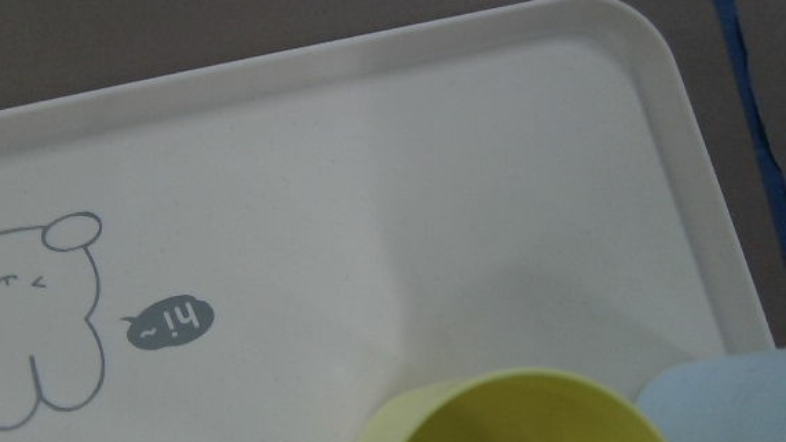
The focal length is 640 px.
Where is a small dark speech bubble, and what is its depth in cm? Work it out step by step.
Pixel: (178, 320)
Edges: (130, 339), (210, 307)
Size in the image = √((210 - 130)² + (339 - 307)²) = 86 px
Real size ≈ 2.8 cm
Depth = focal length · real size / size in the image = 640 · 2.8 / 86 = 20.8 cm
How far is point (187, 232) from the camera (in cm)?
21.9
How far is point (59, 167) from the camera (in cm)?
21.6
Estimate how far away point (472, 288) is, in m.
0.231
